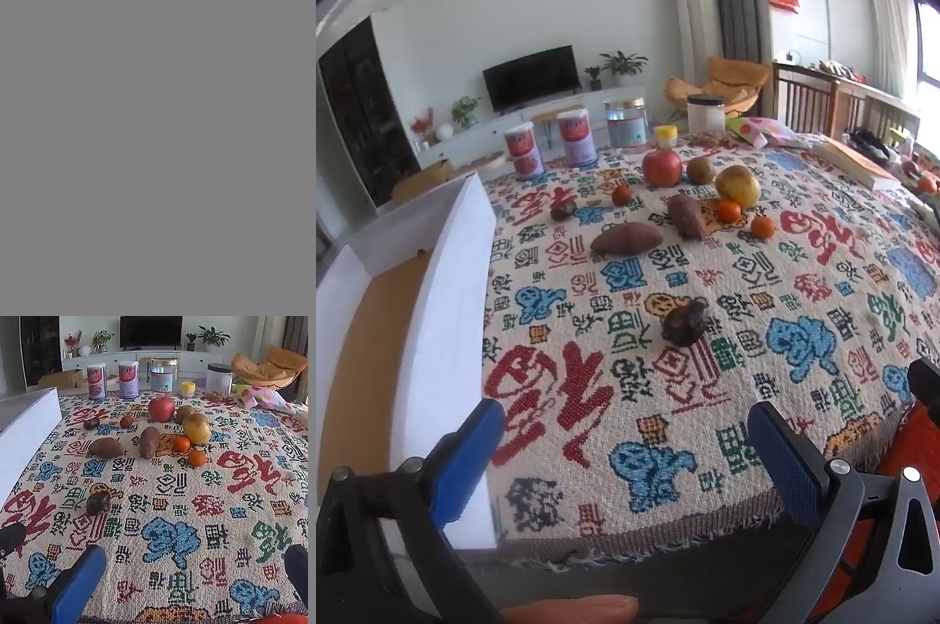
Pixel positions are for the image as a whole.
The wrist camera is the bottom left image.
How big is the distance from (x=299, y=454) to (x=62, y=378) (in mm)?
2982

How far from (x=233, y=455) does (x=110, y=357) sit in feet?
9.480

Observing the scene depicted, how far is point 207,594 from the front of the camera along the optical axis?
0.639 feet

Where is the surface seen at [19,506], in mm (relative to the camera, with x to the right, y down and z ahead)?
(-239, 57, 313)

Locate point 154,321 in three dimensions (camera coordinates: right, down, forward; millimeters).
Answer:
(-102, -2057, 2421)

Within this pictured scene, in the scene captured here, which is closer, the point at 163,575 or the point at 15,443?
the point at 163,575

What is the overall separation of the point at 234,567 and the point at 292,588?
0.080 meters

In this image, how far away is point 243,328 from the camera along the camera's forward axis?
2296 millimetres

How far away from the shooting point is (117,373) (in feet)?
9.157

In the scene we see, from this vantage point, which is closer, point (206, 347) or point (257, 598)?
point (257, 598)

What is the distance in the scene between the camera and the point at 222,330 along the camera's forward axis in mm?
2384

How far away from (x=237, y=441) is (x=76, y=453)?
0.347 m

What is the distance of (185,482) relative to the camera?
339mm

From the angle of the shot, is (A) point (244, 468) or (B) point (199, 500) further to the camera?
(A) point (244, 468)

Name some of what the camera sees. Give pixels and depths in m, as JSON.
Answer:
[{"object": "patterned cloth", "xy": [225, 510], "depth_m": 0.289}]

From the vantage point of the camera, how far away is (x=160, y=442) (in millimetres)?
438

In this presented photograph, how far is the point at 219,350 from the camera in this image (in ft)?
8.387

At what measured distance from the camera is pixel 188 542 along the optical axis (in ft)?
0.820
